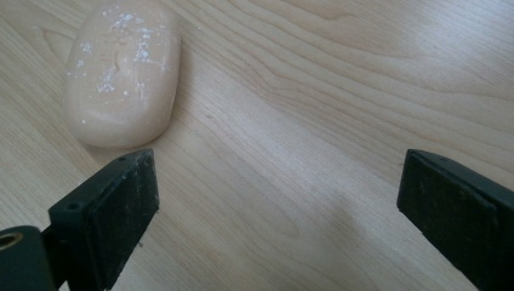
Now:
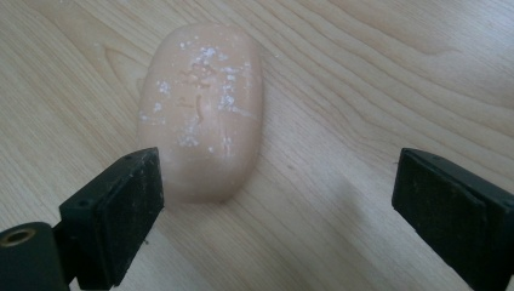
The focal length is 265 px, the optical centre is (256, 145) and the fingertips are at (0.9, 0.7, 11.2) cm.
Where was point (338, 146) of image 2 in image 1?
[251, 96]
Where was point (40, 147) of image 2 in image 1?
out of view
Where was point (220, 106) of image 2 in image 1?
[136, 58]
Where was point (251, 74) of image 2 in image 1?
[165, 34]
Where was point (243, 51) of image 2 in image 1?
[158, 16]
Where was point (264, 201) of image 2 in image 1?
[185, 146]
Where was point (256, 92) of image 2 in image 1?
[170, 48]
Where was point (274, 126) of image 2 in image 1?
[195, 84]
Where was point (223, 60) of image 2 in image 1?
[140, 22]
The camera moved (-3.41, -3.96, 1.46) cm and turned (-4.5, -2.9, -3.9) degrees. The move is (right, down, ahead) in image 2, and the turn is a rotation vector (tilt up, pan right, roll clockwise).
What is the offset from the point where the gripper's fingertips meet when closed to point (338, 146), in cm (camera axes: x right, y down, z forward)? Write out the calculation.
Same point in image 1: (251, 96)
Lens distortion: small
Without the rotation = (251, 96) rotated by (4.5, 2.9, 3.9) degrees = (269, 74)
Shift in y = 74 - 146 = -72 px
Pixels from centre = 74 - 145 = -71 px
Depth = (focal length · move down - pixels from centre · move ahead) / shift = (265 · (-3.96) - (-71) · 1.46) / (-72) = (-1049.4 - (-103.66)) / (-72) = -945.74 / (-72) = 13.1 cm
Right of the camera = (x - centre x) · depth / focal length = (338 - 256) · 13.1 / 265 = 4.1 cm
Down from the camera = (y - centre y) · depth / focal length = (146 - 145) · 13.1 / 265 = 0.0 cm
Offset = (right, down, depth) - fingertips = (4.1, 0.0, 13.1) - (0.9, 0.7, 11.2) = (3.2, -0.7, 1.9) cm
Is that point where the fingertips would close? no
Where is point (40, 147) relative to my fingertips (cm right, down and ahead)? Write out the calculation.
Same point in image 1: out of view, so can't triangulate
Estimated depth ≈ 14.2 cm
Right of the camera = (x - centre x) · depth / focal length = (40 - 256) · 14.2 / 265 = -11.6 cm
Down from the camera = (y - centre y) · depth / focal length = (147 - 145) · 14.2 / 265 = 0.1 cm
Offset = (right, down, depth) - fingertips = (-11.6, 0.1, 14.2) - (0.9, 0.7, 11.2) = (-12.5, -0.6, 3.0) cm
Is that point where the fingertips would close? no
